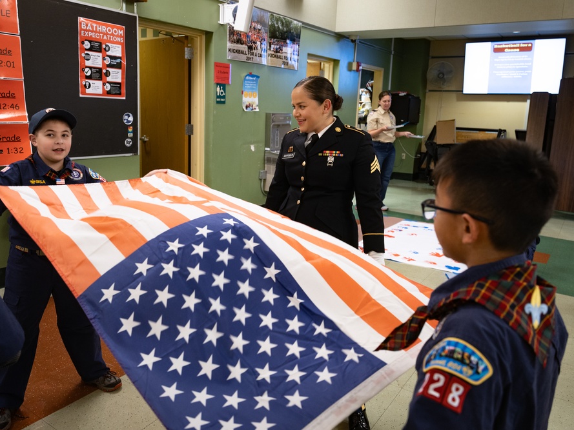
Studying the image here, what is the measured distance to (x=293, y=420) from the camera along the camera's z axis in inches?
49.3

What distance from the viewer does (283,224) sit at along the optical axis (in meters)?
2.13

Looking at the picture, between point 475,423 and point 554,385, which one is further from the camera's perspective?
point 554,385

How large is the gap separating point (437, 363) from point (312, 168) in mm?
1603

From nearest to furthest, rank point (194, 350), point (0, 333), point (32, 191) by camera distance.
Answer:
1. point (0, 333)
2. point (194, 350)
3. point (32, 191)

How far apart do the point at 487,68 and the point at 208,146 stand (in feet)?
20.3

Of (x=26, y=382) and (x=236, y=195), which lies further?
(x=236, y=195)

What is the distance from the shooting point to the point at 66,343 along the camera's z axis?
7.53 feet

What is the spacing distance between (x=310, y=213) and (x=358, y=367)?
1.02 m

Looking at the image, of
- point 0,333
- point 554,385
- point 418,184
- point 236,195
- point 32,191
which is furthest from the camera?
point 418,184

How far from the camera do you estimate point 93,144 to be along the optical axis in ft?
13.4

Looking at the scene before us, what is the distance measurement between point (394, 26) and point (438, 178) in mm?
6644

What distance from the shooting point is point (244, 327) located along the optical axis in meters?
1.53

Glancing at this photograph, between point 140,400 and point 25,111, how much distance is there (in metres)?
2.37

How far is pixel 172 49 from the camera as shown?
535 centimetres

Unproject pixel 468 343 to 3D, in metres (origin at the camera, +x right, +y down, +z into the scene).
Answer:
(0.28, 0.20, 0.77)

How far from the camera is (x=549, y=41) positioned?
27.4ft

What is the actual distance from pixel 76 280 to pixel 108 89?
2877 mm

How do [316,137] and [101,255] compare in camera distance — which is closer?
[101,255]

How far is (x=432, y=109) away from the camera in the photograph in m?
10.2

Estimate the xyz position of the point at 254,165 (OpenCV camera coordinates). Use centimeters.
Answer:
(-41, -63, 624)

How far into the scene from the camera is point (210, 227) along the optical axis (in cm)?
176

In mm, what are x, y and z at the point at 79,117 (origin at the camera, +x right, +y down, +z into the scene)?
(-1667, -789, 3950)
